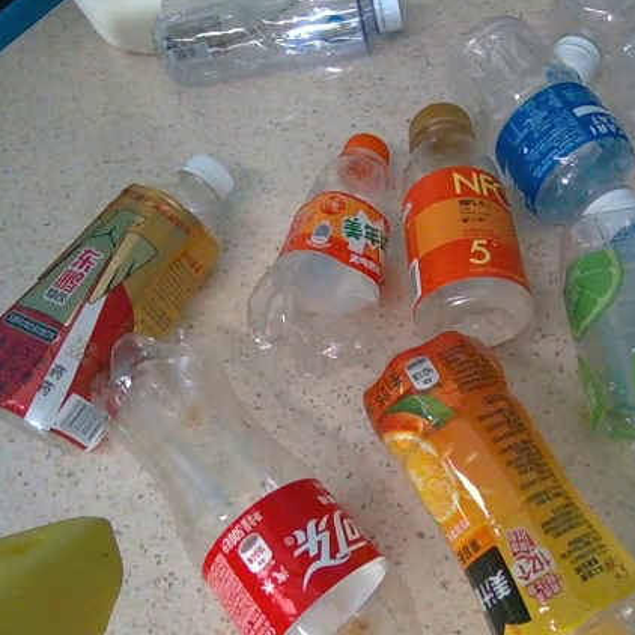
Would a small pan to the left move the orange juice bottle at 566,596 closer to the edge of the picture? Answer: Yes
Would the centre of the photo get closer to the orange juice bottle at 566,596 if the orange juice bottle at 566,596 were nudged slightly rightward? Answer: No
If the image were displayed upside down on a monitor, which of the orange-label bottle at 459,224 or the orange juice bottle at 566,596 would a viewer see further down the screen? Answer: The orange-label bottle
